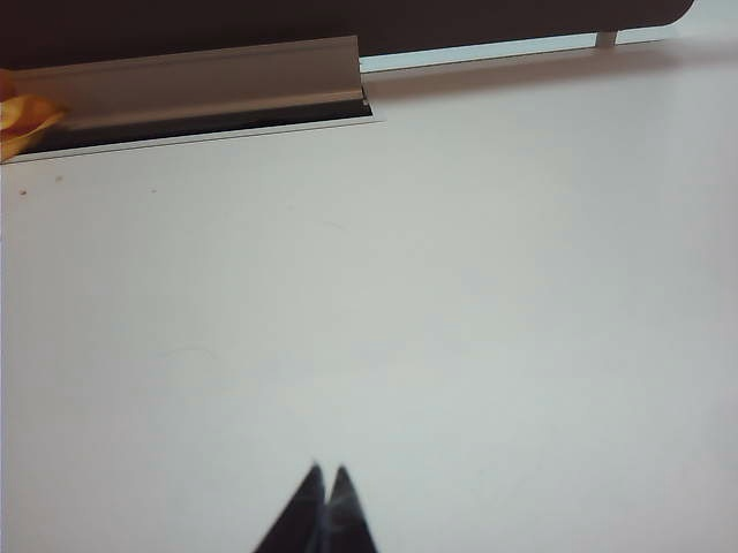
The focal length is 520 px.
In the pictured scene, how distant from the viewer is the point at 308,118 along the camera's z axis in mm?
552

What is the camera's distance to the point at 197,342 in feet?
0.964

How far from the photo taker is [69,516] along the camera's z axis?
217 millimetres

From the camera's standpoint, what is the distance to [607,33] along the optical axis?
2.175 feet

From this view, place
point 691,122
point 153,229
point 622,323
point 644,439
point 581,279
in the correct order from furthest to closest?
point 691,122
point 153,229
point 581,279
point 622,323
point 644,439

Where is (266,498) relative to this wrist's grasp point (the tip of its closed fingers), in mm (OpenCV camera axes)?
(-37, 53, 122)

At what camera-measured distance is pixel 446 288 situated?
0.317m

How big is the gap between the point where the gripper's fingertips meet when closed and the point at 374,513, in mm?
128

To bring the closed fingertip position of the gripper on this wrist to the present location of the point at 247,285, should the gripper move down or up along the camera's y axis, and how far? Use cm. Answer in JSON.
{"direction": "up", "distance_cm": 3.3}

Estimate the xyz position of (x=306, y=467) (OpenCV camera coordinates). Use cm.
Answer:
(-3.2, 8.2, 22.8)

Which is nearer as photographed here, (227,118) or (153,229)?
(153,229)

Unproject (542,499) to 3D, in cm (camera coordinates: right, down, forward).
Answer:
(6.5, 8.8, 21.0)

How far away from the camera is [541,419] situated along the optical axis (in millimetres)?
239

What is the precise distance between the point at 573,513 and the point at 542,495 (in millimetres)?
13

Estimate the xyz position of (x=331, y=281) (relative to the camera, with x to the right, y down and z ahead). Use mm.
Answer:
(-30, 2, 330)

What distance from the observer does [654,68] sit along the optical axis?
0.597m

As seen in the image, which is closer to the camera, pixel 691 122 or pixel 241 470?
pixel 241 470

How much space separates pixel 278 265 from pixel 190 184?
15.4cm

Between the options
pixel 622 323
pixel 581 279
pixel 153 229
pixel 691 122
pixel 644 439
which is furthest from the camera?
pixel 691 122

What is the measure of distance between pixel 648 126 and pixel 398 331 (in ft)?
1.133

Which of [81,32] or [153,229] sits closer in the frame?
[153,229]

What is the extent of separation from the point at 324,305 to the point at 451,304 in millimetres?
75

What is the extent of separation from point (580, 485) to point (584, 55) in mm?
595

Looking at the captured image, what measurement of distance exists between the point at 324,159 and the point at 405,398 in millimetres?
281

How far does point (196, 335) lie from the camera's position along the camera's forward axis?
299mm

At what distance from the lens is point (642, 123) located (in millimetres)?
483

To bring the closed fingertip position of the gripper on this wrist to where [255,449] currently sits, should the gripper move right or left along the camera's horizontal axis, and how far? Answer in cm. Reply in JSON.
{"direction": "left", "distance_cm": 4.6}
